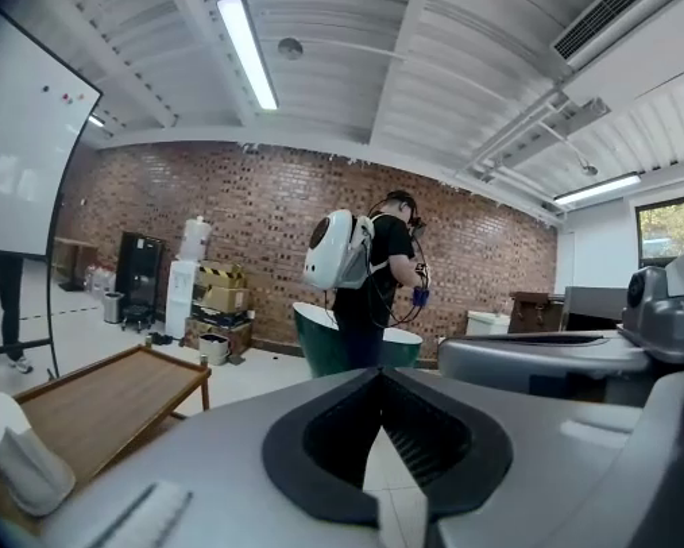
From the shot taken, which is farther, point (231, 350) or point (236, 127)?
point (236, 127)

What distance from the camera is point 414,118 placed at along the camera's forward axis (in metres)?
1.892

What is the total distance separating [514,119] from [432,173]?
1.251 meters

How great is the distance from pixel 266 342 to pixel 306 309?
0.803 m

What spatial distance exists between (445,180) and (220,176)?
2.951 m

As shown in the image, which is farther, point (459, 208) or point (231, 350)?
point (459, 208)

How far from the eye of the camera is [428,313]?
2.358 metres

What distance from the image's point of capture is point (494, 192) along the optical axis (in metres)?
2.324

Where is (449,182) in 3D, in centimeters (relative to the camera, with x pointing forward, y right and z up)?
(236.3, 143.3, 125.3)

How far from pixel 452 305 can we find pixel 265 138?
3.270 m

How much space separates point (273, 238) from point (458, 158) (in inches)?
107.18

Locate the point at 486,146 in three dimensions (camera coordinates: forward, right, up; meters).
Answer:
(1.613, 1.497, 1.388)

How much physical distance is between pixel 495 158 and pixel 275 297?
133.09 inches

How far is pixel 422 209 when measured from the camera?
7.763ft

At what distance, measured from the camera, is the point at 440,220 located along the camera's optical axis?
2.371 m

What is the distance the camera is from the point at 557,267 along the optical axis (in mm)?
2383

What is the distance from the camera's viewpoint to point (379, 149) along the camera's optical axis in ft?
7.708

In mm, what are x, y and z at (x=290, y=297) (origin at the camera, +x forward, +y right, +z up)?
(2328, -588, -269)

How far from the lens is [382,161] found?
234.7 centimetres

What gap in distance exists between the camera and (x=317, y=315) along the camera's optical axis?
1.904 metres
